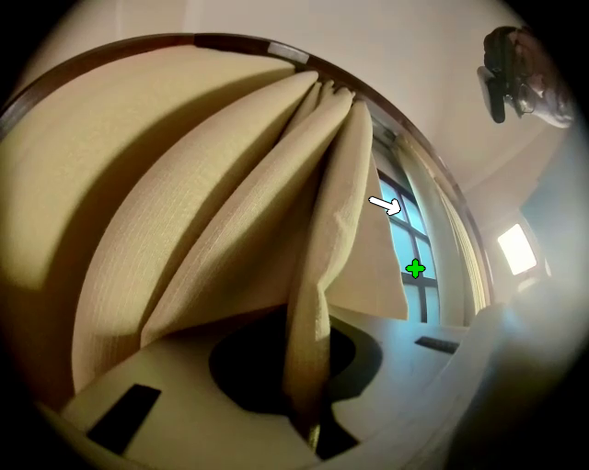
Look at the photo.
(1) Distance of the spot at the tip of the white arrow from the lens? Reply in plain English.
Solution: I'd estimate 61.7 cm.
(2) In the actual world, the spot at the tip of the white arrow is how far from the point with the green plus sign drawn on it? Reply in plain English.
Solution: Roughly 31.1 cm.
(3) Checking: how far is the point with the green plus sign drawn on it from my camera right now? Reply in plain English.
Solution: I'd say 48.2 cm.
